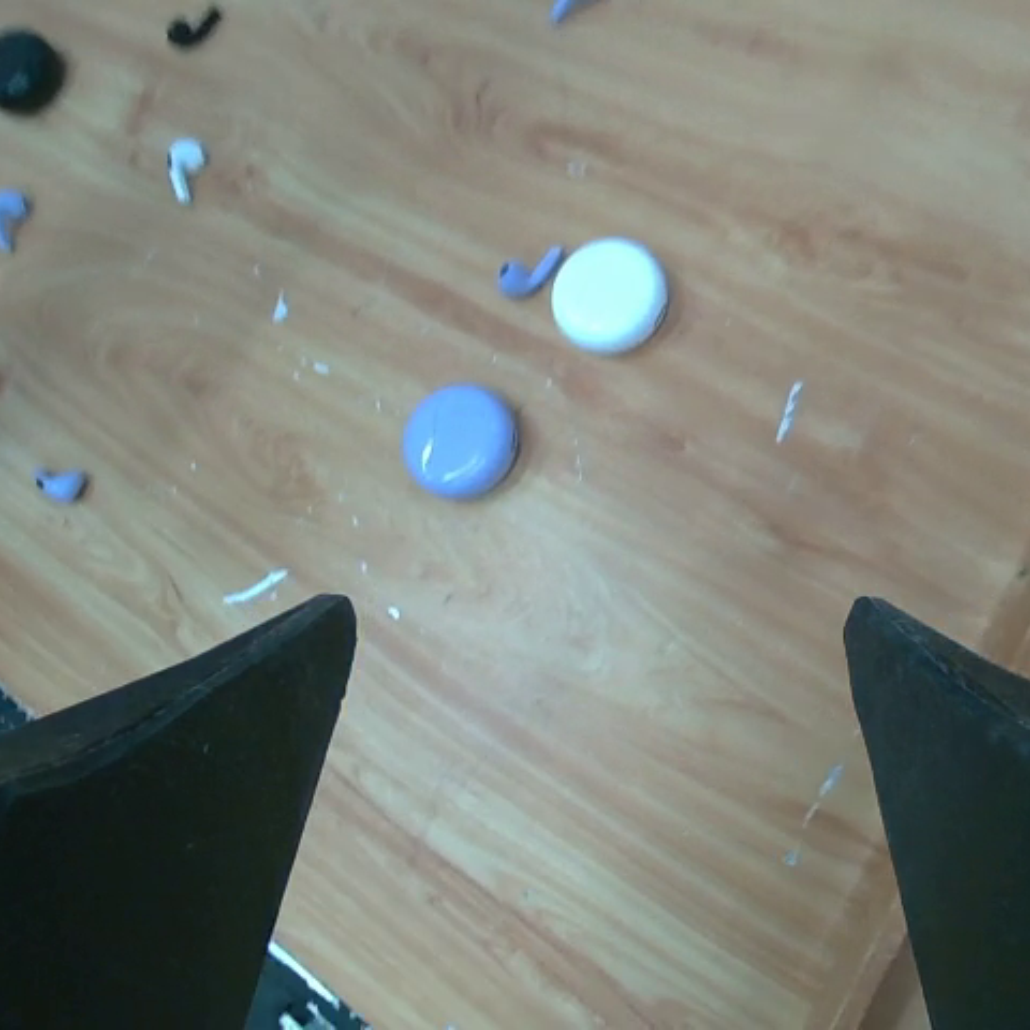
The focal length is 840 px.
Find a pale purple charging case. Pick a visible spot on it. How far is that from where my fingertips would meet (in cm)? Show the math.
Where the fingertips would meet: at (596, 619), depth ≈ 14.9 cm
Pale purple charging case: at (460, 440), depth ≈ 34.8 cm
Forward = object depth - fingertip depth = 34.8 - 14.9 = 19.9 cm
Right of the fingertips ≈ -6.5 cm
Down from the fingertips ≈ -4.8 cm
Straight-line distance = √(forward² + right² + down²) = √(19.9² + (-6.5)² + (-4.8)²) = 21.5 cm
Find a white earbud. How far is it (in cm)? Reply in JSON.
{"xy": [183, 155], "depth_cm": 43.5}
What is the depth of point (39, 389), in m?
0.434
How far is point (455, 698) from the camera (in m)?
0.345
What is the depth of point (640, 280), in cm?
34.6
